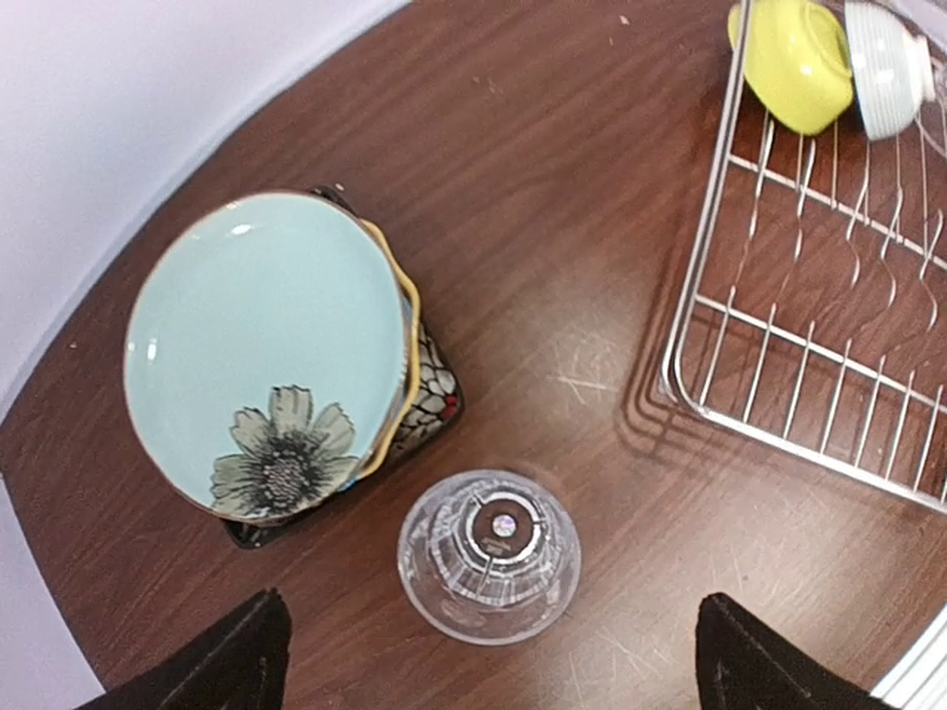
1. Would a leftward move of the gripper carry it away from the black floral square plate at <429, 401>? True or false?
false
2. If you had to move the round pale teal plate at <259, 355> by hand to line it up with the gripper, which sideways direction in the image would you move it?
right
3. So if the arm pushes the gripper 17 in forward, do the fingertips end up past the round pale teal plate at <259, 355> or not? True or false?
true
